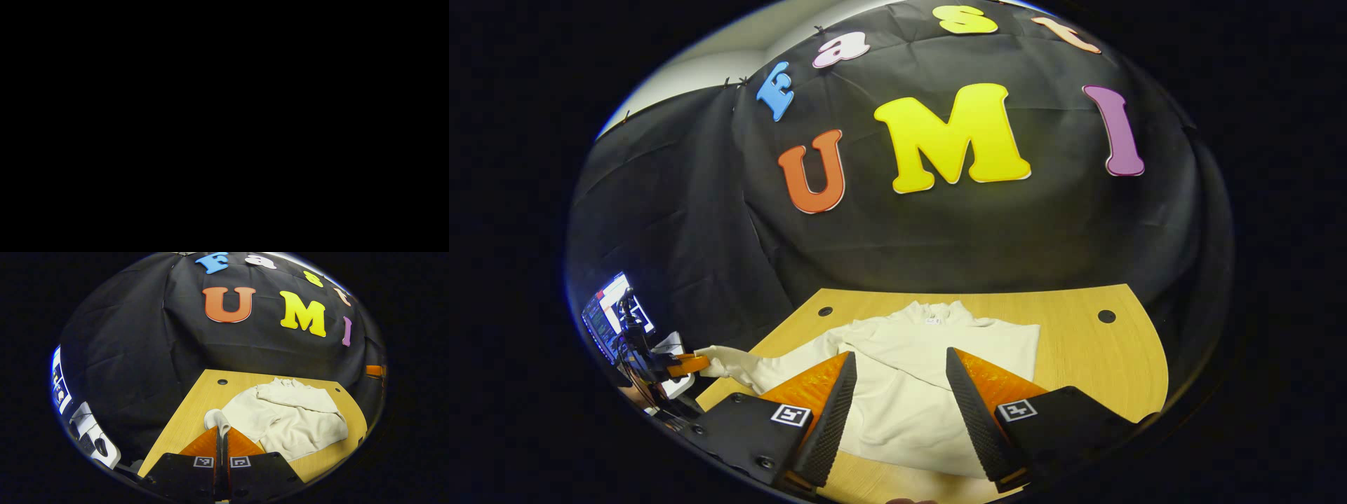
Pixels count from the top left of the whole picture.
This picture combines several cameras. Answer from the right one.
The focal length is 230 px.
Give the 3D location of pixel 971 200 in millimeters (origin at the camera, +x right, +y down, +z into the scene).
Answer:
(184, -167, 530)

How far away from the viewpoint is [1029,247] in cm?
52.5

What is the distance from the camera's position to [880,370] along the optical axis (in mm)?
441

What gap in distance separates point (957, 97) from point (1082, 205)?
43.8 centimetres

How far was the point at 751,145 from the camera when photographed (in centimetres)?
70.1

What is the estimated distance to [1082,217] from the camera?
1.392 ft

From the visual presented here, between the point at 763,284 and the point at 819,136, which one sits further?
the point at 763,284

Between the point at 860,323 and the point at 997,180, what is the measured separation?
576mm

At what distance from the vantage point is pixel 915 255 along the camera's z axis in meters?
0.68

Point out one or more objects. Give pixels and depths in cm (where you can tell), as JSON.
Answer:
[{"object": "stretched-out sleeve", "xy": [729, 364]}, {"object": "garment", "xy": [905, 378], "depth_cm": 40.3}, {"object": "table", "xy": [1080, 350]}]

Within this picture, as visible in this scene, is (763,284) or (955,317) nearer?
(955,317)

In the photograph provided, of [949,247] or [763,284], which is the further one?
[763,284]

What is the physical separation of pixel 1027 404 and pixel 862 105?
735mm

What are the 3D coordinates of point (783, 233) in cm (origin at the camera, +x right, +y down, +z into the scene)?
(-48.0, -12.1, 85.5)

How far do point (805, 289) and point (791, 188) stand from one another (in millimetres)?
518

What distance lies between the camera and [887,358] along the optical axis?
47.7cm

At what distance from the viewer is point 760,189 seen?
791 mm

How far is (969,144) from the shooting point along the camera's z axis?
459 millimetres
